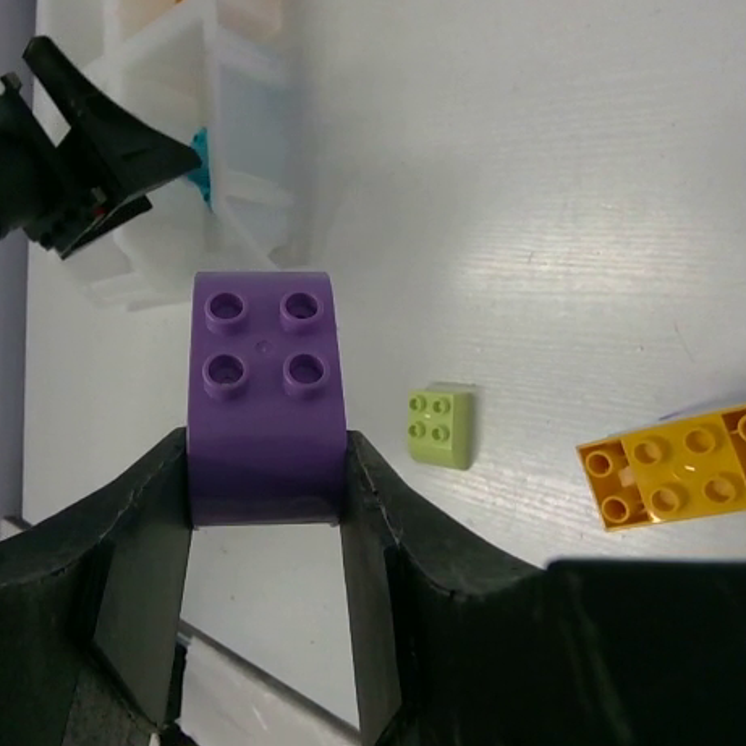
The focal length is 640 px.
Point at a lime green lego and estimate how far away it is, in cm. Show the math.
Pixel: (437, 413)
Opposite edges: (439, 464), (441, 390)
Span in pixels = √((441 - 439)² + (464 - 390)²) = 74 px
Actual span ≈ 4.5 cm
Distance from the camera = focal length × actual span / span in pixels = 640 × 4.5 / 74 = 38.9 cm
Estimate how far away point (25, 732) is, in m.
0.061
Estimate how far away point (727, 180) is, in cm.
28.8
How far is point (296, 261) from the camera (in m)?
0.471
